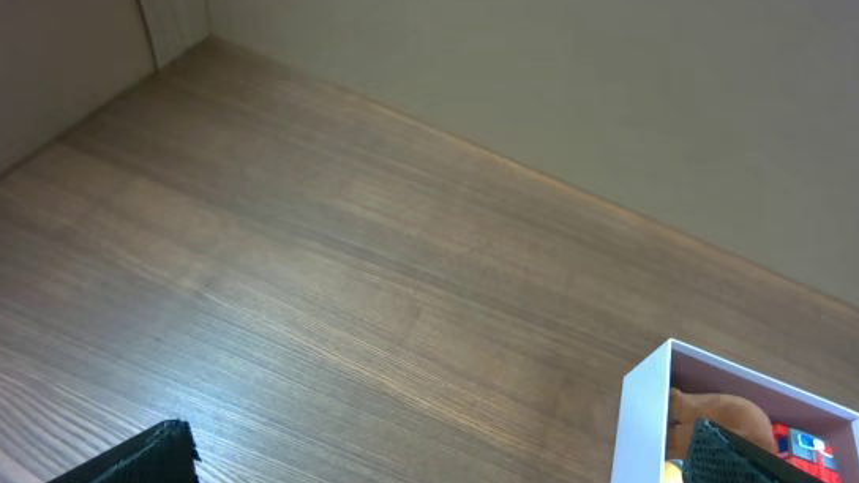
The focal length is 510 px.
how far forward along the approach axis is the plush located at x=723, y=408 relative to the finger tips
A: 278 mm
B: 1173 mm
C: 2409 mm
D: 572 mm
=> A: 278 mm
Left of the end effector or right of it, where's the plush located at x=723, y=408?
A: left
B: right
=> B: right
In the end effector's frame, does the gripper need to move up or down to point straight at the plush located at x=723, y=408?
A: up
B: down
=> B: down
